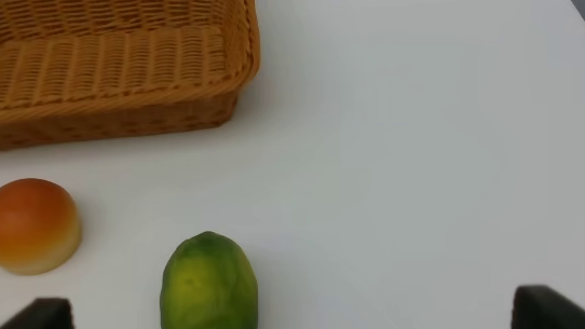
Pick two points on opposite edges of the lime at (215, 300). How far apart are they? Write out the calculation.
True size ~ 5.7 cm
Edges: (160, 300), (257, 300)
Apparent size = 257 - 160 = 97 px
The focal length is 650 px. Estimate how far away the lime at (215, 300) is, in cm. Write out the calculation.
Depth = focal length * true size / apparent size = 650 * 5.7 / 97 = 38.2 cm
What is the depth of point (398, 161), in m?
0.506
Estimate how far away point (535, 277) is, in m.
0.424
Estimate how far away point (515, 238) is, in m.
0.447
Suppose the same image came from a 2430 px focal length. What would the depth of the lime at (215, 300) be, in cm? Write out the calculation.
Depth = focal length * true size / apparent size = 2430 * 5.7 / 97 = 142.8 cm
